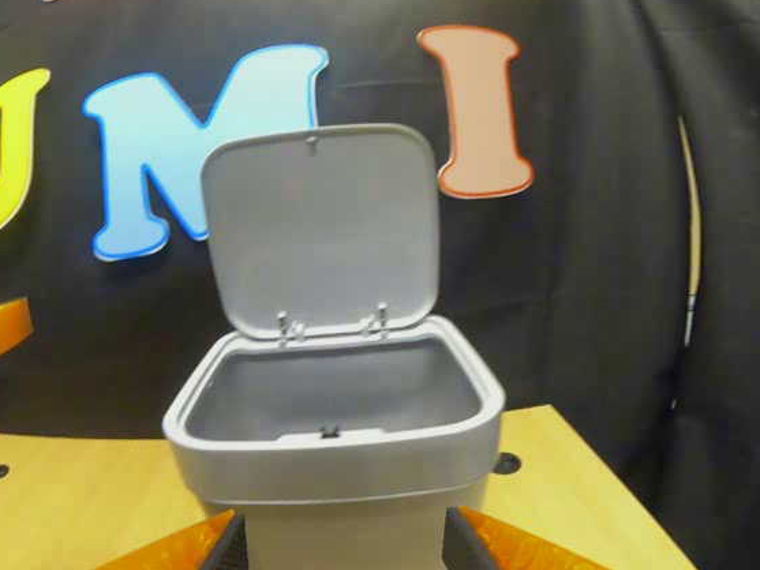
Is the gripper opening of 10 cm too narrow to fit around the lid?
yes

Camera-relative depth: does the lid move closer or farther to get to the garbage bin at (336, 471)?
closer

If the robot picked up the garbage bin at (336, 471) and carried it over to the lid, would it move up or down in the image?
up

